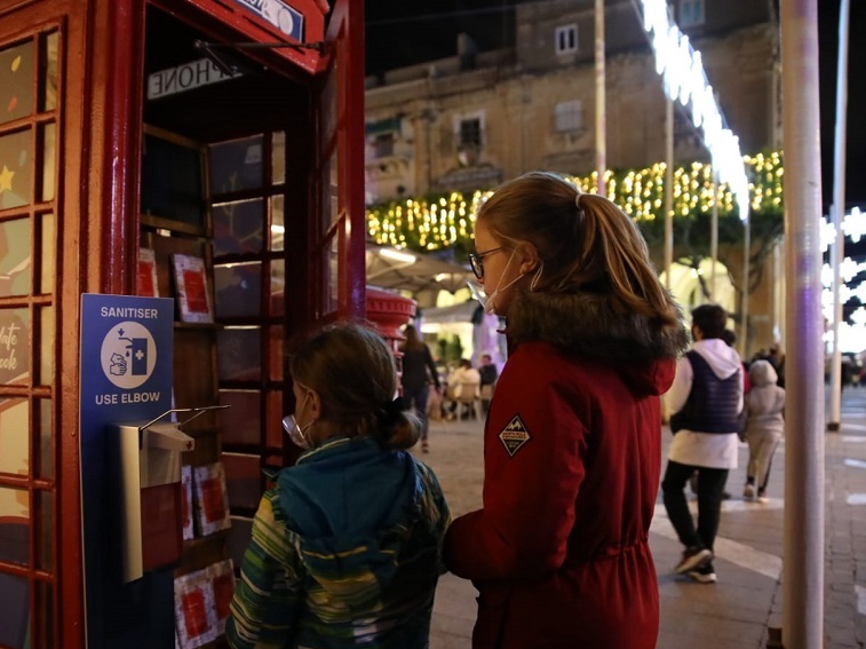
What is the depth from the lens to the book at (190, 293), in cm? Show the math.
Edges: (187, 255), (197, 323)
Physical span across the line of sight: about 30.7 cm
Span in the image = sqrt((197 - 187)^2 + (323 - 255)^2) = 69 px
Focal length: about 720 px
Depth = focal length * physical span / span in the image = 720 * 30.7 / 69 = 320.3 cm
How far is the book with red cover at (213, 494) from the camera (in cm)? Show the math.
Edges: (206, 465), (214, 533)
Physical span across the line of sight: about 31.0 cm
Span in the image = sqrt((214 - 206)^2 + (533 - 465)^2) = 68 px
Depth = focal length * physical span / span in the image = 720 * 31.0 / 68 = 328.2 cm
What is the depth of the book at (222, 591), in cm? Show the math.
Edges: (214, 563), (222, 632)
Physical span across the line of sight: about 31.7 cm
Span in the image = sqrt((222 - 214)^2 + (632 - 563)^2) = 69 px
Depth = focal length * physical span / span in the image = 720 * 31.7 / 69 = 330.8 cm
